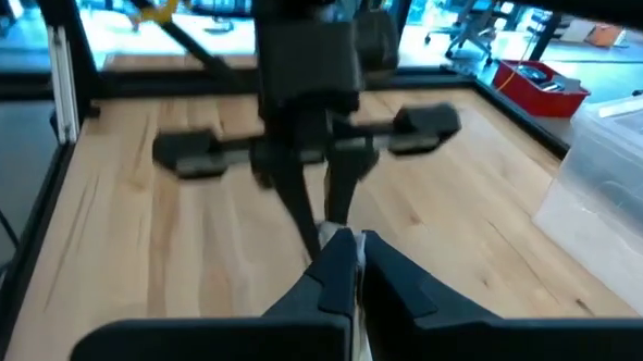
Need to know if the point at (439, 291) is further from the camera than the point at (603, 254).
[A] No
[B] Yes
[A]
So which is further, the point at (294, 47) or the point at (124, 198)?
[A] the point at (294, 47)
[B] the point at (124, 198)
[B]
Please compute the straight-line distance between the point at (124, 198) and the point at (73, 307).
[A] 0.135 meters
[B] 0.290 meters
[A]
